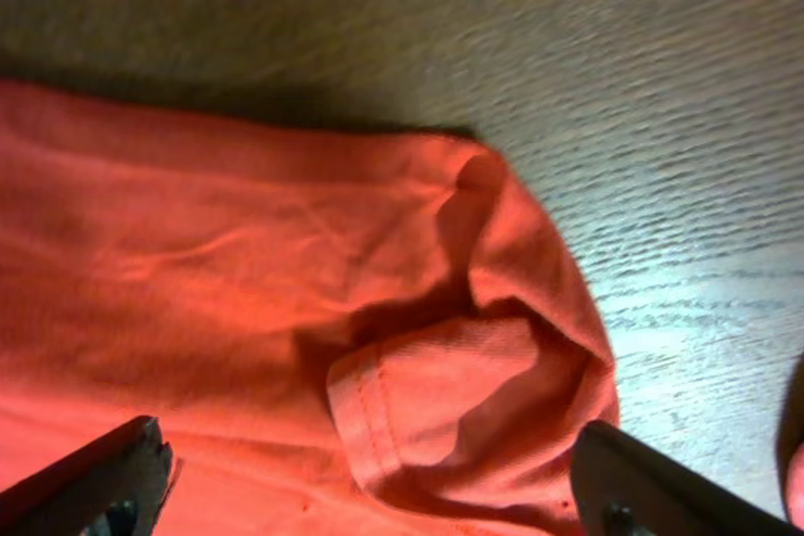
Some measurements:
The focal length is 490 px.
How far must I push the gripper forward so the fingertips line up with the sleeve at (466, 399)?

3.3 centimetres.

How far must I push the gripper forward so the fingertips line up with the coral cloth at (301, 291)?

4.4 centimetres.

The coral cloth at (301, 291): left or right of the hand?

Left.

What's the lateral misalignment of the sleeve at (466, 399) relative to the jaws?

Right: 2.7 centimetres.

